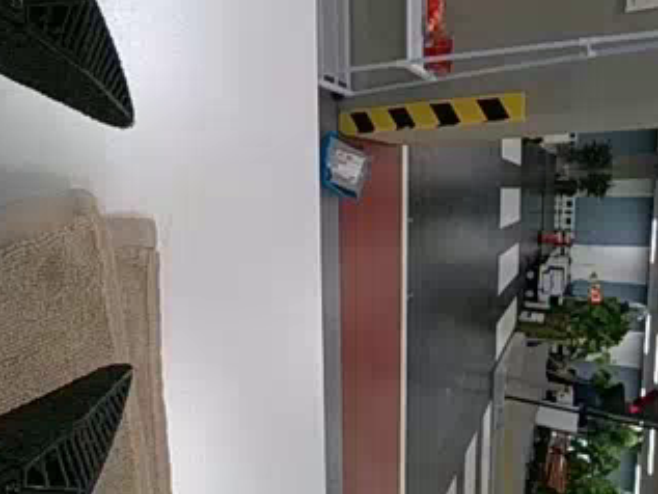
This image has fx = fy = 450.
For the surface at (x=505, y=314) versus the surface at (x=391, y=341), closer to the camera is the surface at (x=391, y=341).
In camera coordinates, the surface at (x=287, y=299) has a depth of 0.39m.
The distance between the lens and the surface at (x=644, y=140) is 12.39m.
Between the surface at (x=212, y=420) and the surface at (x=549, y=324), the one that lies farther from the camera is the surface at (x=549, y=324).
From the lens, the surface at (x=382, y=337) is about 2.76m away.
Going straight from the surface at (x=549, y=324) to the surface at (x=505, y=314) covers 1.72m.
A string stretched from the surface at (x=644, y=140) to the surface at (x=391, y=341) would measure 13.02m.
